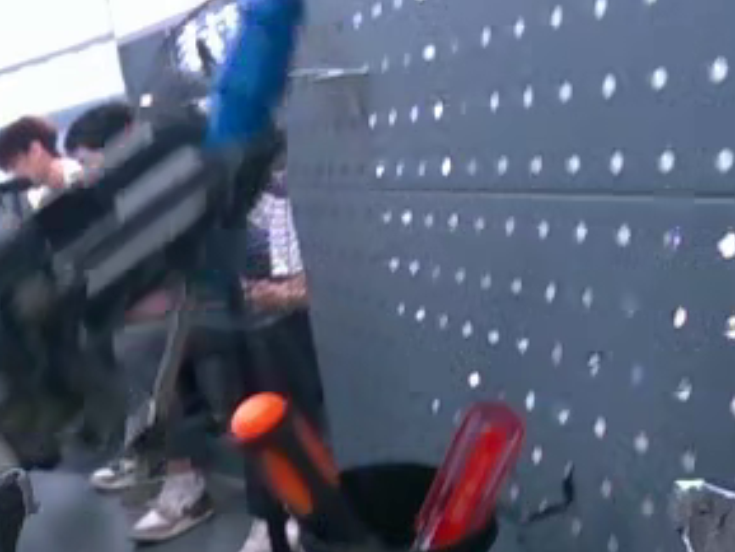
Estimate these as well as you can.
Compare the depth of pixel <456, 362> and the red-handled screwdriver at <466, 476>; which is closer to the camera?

the red-handled screwdriver at <466, 476>

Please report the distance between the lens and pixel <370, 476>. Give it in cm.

40.4 cm

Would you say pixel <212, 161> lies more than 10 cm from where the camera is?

yes

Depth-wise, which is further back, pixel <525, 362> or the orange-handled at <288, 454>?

pixel <525, 362>

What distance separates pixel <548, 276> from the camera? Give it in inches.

16.1 in

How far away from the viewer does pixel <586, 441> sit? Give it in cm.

40.7 cm

